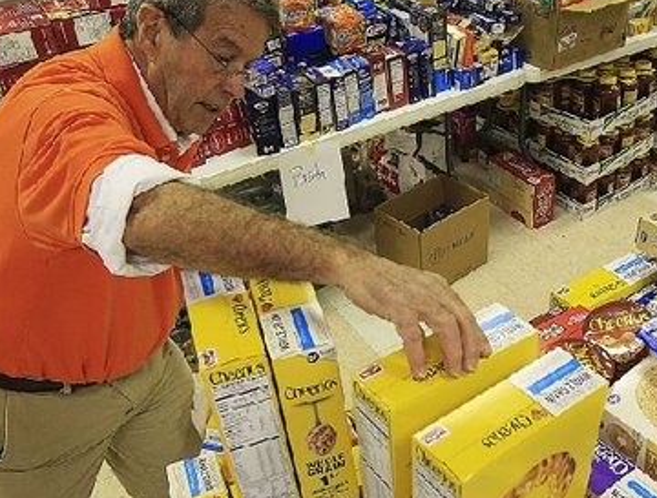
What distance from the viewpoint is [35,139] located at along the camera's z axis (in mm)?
1234

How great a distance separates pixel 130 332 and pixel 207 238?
74 centimetres

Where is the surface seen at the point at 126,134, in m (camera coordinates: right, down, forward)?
(-0.29, -0.17, 1.23)

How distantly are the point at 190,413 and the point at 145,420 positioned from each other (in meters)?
0.16

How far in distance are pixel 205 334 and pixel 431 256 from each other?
2341 mm

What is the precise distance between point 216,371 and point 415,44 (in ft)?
7.72

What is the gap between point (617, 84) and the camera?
11.8ft

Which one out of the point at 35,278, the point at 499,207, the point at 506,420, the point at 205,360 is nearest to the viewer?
the point at 506,420

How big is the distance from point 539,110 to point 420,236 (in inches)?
40.2

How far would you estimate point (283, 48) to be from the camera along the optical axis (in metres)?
3.17

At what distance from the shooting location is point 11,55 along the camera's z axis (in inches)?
126

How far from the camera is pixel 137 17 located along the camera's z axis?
146 cm

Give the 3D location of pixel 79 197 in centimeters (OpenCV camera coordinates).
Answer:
(-32, -7, 111)

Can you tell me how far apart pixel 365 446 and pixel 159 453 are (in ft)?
3.41

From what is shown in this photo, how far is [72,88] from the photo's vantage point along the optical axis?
139cm

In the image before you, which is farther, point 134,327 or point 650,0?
point 650,0

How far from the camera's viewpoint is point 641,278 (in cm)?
176

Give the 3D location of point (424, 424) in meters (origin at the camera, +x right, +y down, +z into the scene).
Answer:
(0.13, 0.24, 1.04)

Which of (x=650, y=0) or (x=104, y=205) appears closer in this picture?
(x=104, y=205)

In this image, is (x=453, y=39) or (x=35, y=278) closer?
(x=35, y=278)

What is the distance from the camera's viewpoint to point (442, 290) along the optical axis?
3.30ft

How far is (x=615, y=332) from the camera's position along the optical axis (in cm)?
155

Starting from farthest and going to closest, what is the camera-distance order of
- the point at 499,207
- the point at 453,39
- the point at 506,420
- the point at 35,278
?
1. the point at 499,207
2. the point at 453,39
3. the point at 35,278
4. the point at 506,420
